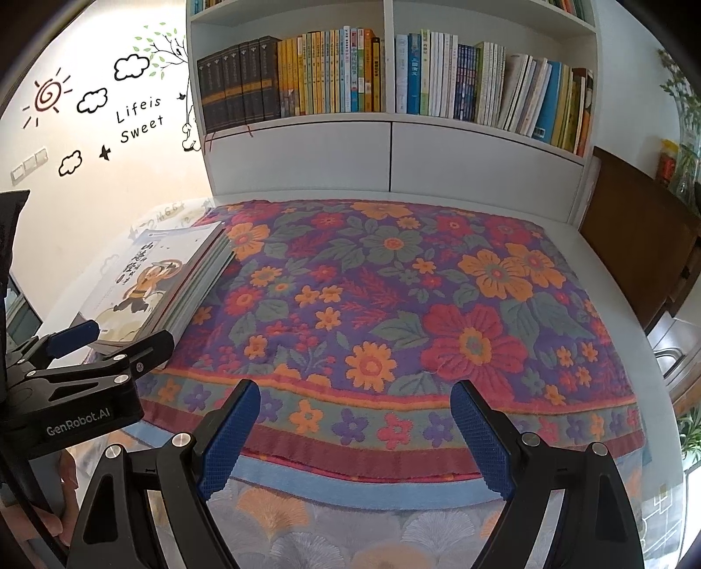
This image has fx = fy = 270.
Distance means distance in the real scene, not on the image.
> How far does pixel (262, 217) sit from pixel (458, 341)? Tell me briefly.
Going straight from pixel (458, 341) to pixel (262, 217) covers 415 millimetres.
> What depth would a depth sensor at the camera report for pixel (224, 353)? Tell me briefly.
Pixel (224, 353) is at a depth of 263 millimetres.
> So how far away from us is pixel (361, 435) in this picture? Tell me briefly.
Pixel (361, 435) has a depth from the camera of 204 millimetres.
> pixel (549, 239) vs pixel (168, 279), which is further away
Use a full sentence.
Comparing pixel (168, 279) and pixel (549, 239), the more distant object is pixel (549, 239).
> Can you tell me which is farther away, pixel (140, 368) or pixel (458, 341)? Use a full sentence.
Looking at pixel (140, 368) and pixel (458, 341), the one further back is pixel (458, 341).
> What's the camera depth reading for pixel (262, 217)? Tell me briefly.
Along the camera's viewing axis, pixel (262, 217) is 481 millimetres out.
